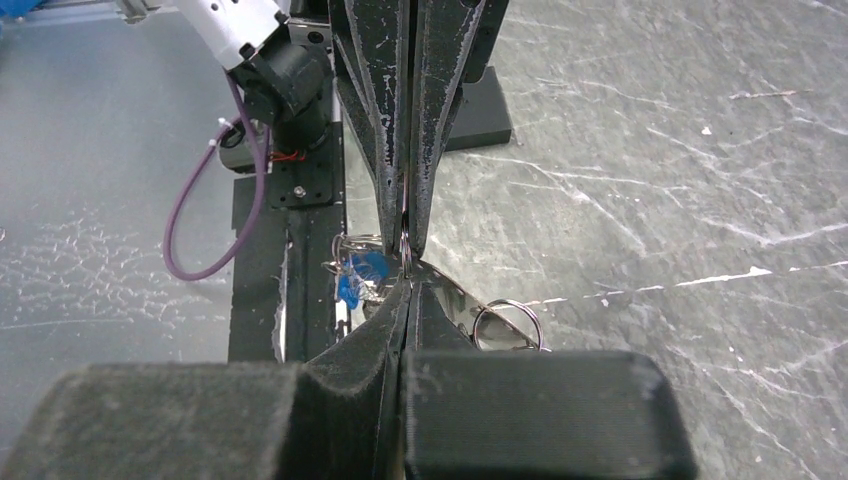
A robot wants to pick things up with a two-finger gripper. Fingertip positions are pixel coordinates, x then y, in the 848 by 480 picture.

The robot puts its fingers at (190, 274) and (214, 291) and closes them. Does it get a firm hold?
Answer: No

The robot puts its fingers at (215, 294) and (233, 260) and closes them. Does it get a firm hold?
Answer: Yes

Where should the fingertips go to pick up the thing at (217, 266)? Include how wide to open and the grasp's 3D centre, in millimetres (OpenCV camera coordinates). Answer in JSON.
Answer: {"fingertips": [[184, 293], [197, 267]], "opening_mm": 30, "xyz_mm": [-247, 44, 442]}

